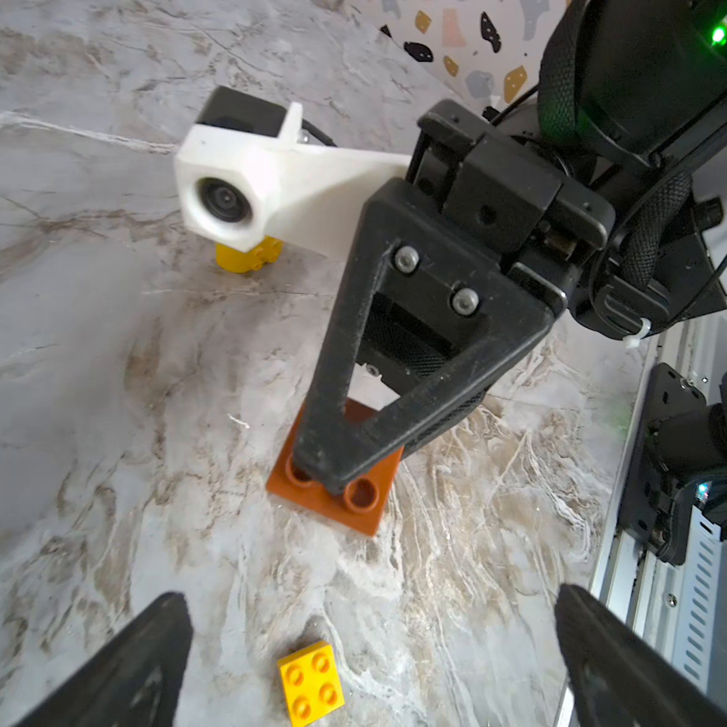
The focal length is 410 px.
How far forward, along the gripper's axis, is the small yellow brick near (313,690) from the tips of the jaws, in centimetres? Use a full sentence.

Counting only the direction the gripper points, the small yellow brick near (313,690) is ahead of the jaw tips by 7.4 centimetres.

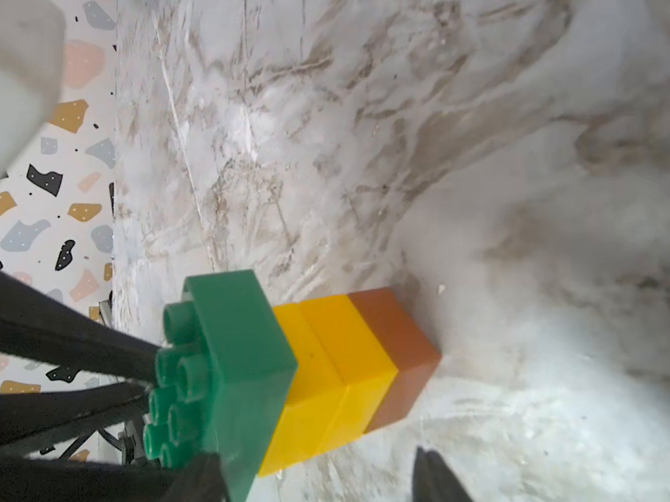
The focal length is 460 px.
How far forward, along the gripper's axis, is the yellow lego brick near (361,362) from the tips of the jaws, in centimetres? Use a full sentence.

Counting only the direction the gripper points, the yellow lego brick near (361,362) is ahead of the jaw tips by 4.1 centimetres.

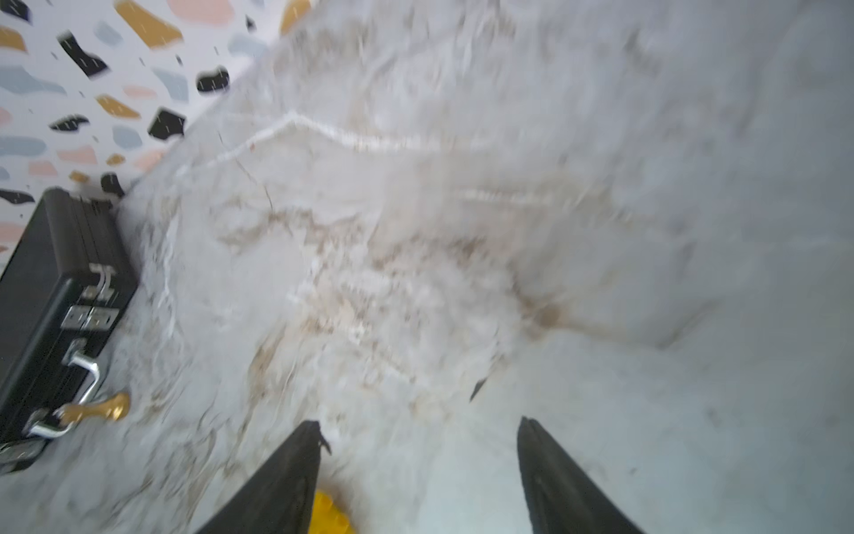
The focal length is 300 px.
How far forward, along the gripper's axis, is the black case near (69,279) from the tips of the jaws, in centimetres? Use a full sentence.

Counting only the direction the gripper points, the black case near (69,279) is ahead of the jaw tips by 21.9 centimetres.

